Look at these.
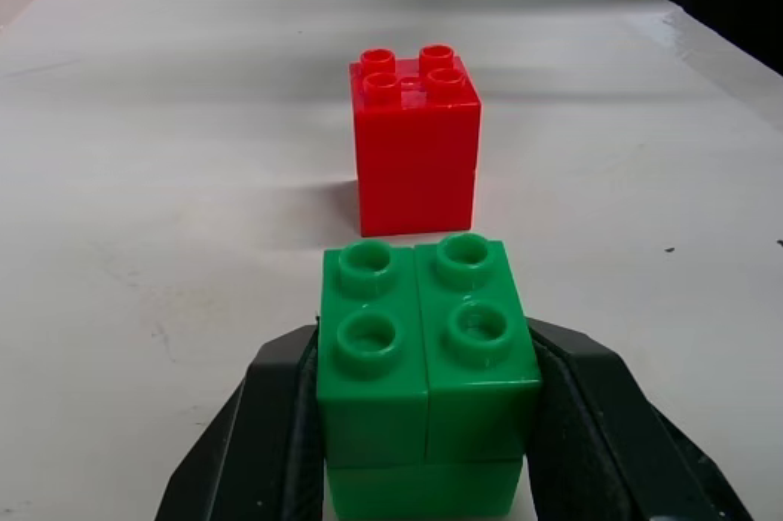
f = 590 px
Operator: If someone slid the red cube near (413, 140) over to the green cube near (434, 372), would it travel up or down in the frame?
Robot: down
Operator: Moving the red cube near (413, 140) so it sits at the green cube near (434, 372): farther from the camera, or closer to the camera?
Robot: closer
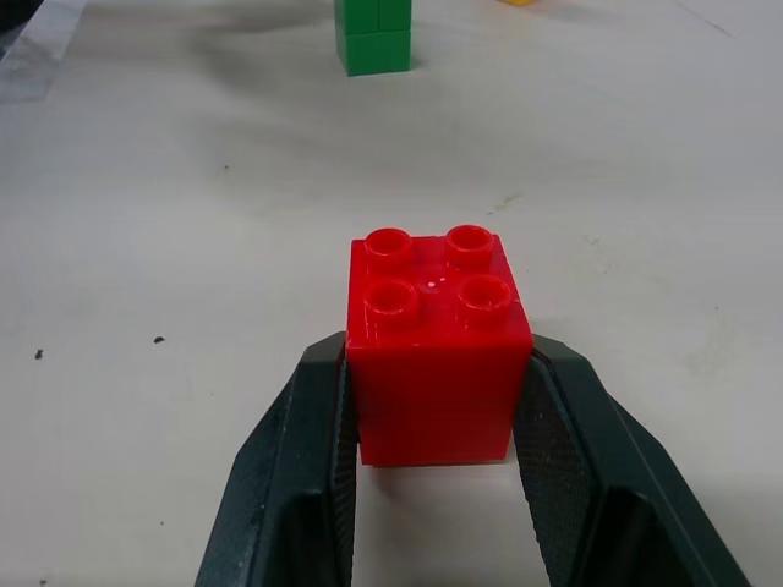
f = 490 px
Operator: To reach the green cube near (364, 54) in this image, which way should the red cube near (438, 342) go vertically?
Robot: up
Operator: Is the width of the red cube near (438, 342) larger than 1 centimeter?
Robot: yep
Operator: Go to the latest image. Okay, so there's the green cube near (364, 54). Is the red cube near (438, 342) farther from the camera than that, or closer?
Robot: closer
